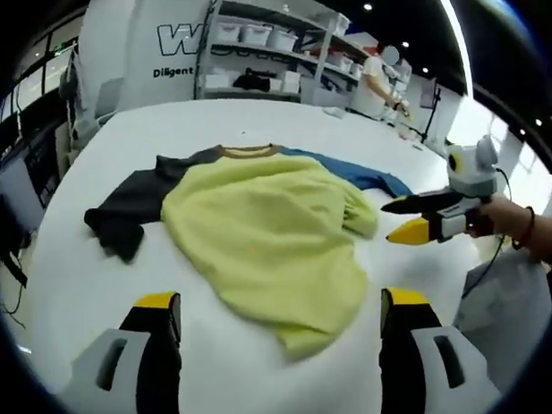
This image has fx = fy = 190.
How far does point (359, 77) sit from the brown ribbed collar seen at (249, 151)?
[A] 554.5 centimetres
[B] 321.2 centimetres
B
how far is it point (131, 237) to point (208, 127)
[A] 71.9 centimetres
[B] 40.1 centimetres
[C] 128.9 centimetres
B
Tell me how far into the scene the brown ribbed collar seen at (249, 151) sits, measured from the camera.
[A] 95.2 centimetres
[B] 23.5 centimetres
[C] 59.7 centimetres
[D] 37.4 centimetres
D
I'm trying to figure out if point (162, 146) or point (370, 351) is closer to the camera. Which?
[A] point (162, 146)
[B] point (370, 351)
B
